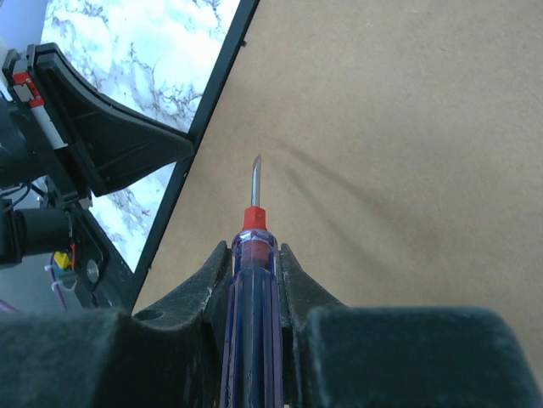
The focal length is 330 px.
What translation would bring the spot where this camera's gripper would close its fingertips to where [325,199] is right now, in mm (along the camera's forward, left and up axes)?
(74, -40, 24)

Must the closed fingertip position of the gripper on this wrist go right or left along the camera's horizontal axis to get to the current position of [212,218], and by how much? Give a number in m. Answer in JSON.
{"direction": "left", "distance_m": 0.048}

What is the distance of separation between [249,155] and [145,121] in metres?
0.088

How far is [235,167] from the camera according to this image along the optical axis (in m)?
0.269

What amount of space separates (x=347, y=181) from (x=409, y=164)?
3.9 cm

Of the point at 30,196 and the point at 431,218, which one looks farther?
the point at 30,196

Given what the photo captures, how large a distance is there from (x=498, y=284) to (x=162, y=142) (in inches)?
9.70

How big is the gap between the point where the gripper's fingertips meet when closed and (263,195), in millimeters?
108

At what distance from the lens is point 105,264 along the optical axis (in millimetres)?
423

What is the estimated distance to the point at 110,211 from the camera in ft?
1.347

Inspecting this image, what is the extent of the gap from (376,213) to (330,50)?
0.109 meters

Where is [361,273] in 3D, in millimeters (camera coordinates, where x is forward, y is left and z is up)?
(211, -55, -42)

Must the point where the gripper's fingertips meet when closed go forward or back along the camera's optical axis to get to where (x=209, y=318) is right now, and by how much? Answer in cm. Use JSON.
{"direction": "back", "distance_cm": 7.8}

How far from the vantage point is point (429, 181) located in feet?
0.602

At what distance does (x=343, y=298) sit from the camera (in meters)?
0.219

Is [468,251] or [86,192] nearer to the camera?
[468,251]

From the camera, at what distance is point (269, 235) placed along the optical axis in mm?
142

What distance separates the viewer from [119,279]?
406 mm

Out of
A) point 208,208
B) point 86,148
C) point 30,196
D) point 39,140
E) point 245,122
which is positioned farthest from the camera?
point 30,196

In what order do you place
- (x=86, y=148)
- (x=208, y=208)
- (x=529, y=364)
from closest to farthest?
1. (x=529, y=364)
2. (x=86, y=148)
3. (x=208, y=208)

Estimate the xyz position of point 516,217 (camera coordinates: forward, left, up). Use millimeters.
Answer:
(161, -118, -5)

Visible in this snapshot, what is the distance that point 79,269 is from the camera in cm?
45.8

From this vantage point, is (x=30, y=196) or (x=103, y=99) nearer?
(x=103, y=99)

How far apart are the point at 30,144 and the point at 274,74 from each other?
0.546ft

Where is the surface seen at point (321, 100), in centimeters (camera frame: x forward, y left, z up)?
(22.0, -3.2, 7.0)

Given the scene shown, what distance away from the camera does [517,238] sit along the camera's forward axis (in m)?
0.161

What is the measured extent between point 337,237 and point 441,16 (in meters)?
0.138
